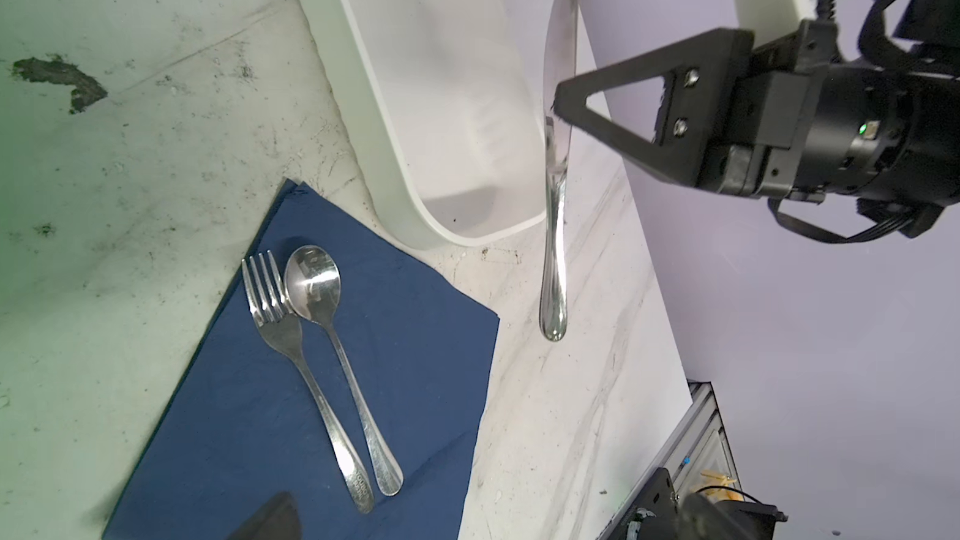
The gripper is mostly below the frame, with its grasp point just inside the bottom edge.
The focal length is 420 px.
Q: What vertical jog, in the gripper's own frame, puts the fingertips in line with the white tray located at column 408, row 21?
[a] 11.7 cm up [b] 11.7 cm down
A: [a] 11.7 cm up
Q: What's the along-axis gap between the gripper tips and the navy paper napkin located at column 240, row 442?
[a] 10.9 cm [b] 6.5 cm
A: [a] 10.9 cm
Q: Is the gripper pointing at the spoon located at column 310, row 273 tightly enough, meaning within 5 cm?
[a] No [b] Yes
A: [a] No
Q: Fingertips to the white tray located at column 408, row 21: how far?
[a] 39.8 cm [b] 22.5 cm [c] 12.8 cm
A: [a] 39.8 cm
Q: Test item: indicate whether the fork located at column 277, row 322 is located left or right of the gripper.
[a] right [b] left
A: [b] left
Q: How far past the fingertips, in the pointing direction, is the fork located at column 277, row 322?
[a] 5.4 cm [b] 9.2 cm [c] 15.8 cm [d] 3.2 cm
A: [c] 15.8 cm
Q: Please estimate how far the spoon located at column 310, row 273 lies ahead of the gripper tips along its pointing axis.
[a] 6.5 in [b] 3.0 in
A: [a] 6.5 in
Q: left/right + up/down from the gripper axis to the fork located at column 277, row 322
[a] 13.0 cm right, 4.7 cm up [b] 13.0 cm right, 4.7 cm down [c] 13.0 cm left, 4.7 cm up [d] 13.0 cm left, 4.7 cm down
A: [d] 13.0 cm left, 4.7 cm down
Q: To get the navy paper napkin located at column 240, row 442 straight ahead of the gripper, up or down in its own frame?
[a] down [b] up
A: [a] down
